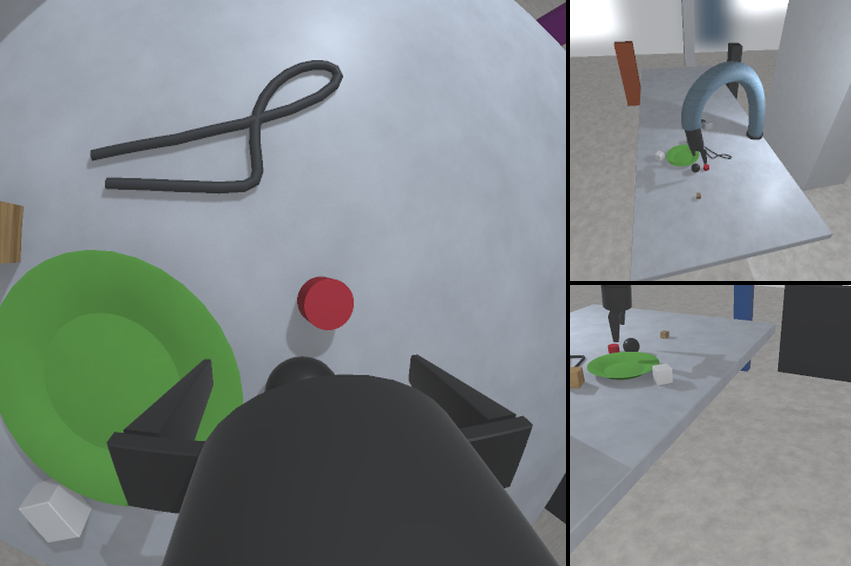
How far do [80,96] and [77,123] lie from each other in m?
0.017

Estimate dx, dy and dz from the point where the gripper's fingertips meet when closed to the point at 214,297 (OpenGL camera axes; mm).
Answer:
(-49, 29, -44)

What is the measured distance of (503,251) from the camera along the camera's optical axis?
213mm

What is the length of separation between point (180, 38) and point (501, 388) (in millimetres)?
338

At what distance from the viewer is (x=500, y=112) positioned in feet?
0.671

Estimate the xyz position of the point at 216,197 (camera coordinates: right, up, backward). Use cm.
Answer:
(-3.6, 4.6, -17.6)

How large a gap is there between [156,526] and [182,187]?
0.224m

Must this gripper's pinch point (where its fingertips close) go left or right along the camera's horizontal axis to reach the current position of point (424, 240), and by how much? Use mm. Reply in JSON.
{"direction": "right", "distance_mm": 77}

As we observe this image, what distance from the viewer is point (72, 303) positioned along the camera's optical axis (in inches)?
6.28

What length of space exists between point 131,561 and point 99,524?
4.3 centimetres

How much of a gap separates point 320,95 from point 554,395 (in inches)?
12.99

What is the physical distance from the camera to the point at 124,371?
17.1 cm

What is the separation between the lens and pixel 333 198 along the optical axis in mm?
187

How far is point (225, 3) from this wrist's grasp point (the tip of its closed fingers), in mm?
223

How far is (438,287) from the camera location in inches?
8.05

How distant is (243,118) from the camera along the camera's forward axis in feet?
0.556

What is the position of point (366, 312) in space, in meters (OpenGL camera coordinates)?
(0.049, -0.017, -0.197)

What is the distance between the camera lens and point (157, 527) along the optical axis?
18.6cm

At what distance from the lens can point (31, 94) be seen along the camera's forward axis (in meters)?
0.149

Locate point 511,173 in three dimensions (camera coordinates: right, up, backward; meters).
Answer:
(0.173, 0.083, -0.210)

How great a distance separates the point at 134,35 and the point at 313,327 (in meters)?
0.210
